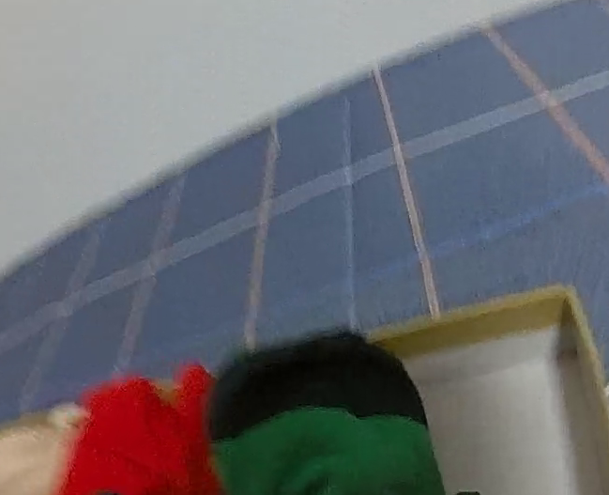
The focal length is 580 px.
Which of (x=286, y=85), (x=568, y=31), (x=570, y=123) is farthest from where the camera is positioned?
(x=286, y=85)

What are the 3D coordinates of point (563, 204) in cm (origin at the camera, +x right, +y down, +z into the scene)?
(10.4, -2.0, 21.6)

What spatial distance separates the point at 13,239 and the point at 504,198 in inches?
17.65

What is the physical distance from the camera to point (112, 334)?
0.317m

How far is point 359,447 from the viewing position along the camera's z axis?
0.134 meters

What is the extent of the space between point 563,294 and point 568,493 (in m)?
0.060

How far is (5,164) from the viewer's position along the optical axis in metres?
0.451

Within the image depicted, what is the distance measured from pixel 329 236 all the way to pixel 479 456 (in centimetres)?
14.4

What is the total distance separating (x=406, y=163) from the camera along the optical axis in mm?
292

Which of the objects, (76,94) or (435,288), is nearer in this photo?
(435,288)

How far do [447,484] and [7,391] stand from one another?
303mm

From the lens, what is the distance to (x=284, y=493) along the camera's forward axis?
0.424ft

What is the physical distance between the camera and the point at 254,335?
252 mm

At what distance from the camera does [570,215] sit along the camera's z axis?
8.28 inches

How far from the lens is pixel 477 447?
0.159 m

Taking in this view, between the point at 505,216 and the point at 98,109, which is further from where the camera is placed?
the point at 98,109

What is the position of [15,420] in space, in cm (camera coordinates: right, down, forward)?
(-17.5, 9.9, 30.6)

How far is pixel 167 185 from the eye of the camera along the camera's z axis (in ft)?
1.436

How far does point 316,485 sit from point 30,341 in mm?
315

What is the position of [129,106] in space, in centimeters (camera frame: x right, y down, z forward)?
(-13.2, -11.1, 42.1)

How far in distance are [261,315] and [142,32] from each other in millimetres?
243

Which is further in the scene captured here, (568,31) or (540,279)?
(568,31)

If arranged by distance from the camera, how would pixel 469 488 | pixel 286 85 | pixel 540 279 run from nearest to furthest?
pixel 469 488
pixel 540 279
pixel 286 85
